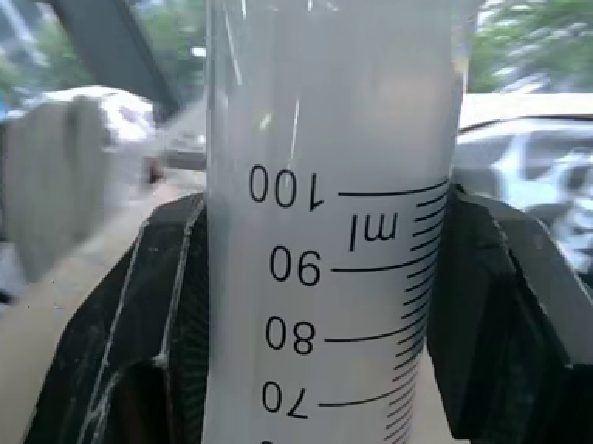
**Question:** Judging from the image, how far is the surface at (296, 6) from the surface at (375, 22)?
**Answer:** 0.9 centimetres.

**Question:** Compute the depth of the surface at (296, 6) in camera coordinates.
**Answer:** 7.0 centimetres.

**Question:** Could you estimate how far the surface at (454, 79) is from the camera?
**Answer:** 7.9 centimetres.

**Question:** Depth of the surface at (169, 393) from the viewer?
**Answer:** 6.2 centimetres.

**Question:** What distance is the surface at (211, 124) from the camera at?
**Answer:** 8.3 centimetres.

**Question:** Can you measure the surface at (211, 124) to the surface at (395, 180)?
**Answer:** 2.6 centimetres.

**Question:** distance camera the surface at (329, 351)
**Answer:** 8.5 centimetres.

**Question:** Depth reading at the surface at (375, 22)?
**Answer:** 7.1 centimetres.

